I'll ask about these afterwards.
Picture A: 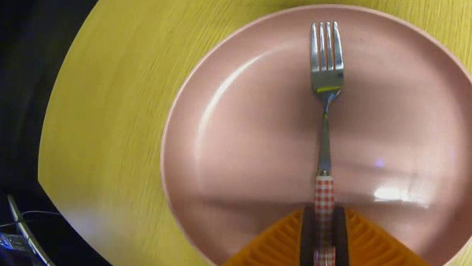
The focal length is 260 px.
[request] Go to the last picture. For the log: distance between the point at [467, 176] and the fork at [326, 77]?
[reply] approximately 11.5cm
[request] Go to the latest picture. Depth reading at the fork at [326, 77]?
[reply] approximately 15.2cm
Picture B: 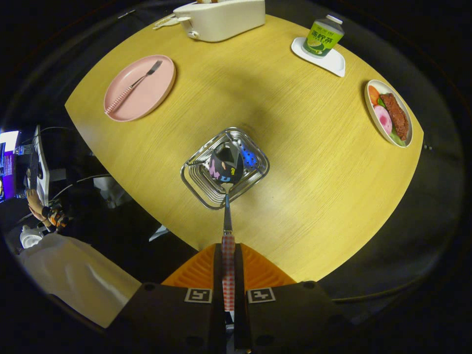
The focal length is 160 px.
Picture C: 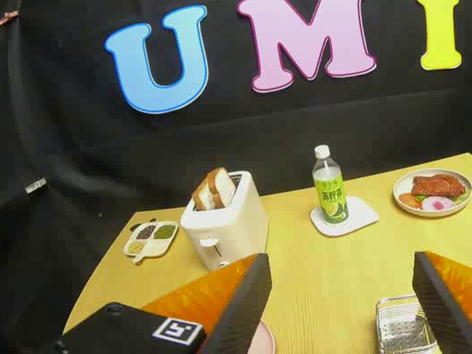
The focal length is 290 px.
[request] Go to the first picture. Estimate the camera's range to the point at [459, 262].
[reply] approximately 10.1cm
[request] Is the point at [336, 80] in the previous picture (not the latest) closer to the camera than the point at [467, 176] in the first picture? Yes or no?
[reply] no
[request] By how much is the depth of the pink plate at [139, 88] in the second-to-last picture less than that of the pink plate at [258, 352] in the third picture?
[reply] 12.8cm
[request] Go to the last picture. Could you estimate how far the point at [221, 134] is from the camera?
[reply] approximately 85.9cm
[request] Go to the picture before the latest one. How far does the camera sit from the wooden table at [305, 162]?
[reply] approximately 27.4cm
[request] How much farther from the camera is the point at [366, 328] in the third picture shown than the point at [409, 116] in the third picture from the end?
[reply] 24.3cm
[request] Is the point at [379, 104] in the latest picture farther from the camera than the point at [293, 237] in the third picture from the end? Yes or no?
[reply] yes
